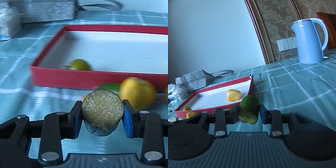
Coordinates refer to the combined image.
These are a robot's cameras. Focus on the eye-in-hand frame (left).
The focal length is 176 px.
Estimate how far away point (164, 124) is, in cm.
9.2
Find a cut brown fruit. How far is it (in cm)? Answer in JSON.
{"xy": [102, 110], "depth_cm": 12.3}
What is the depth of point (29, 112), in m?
0.204
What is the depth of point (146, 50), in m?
0.342
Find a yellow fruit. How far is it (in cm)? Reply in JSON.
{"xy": [138, 93], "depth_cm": 18.6}
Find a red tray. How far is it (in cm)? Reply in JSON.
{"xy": [80, 79], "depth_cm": 23.0}
